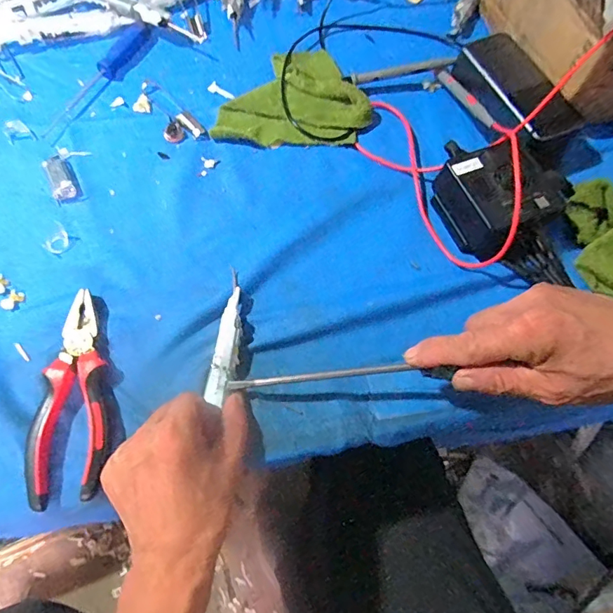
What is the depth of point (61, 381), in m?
0.348
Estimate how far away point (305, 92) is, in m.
0.470
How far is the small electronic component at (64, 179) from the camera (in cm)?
44.3
